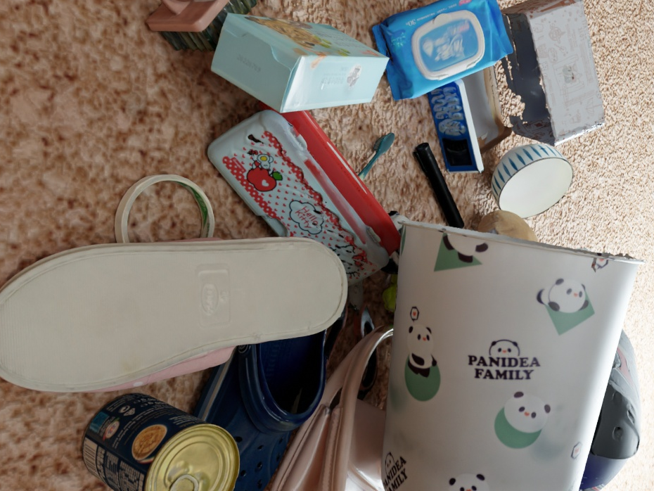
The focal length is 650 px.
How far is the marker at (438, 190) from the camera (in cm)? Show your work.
Opposite edges: (418, 144), (458, 227)
Real span across the view ≈ 11.8 cm
Span in the image = √((458 − 418)² + (227 − 144)²) = 92 px
Depth = focal length × real span / span in the image = 650 × 11.8 / 92 = 83.4 cm
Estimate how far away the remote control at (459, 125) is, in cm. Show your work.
Opposite edges: (445, 85), (466, 172)
Real span across the view ≈ 11.4 cm
Span in the image = √((466 − 445)² + (172 − 85)²) = 89 px
Depth = focal length × real span / span in the image = 650 × 11.4 / 89 = 83.3 cm
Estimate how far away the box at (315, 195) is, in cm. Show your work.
Opposite edges: (246, 119), (367, 277)
Real span across the view ≈ 19.4 cm
Span in the image = √((367 − 246)² + (277 − 119)²) = 199 px
Depth = focal length × real span / span in the image = 650 × 19.4 / 199 = 63.4 cm
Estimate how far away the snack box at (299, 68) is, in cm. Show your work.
Opposite edges: (213, 56), (381, 77)
Real span across the view ≈ 15.0 cm
Span in the image = √((381 − 213)² + (77 − 56)²) = 169 px
Depth = focal length × real span / span in the image = 650 × 15.0 / 169 = 57.7 cm
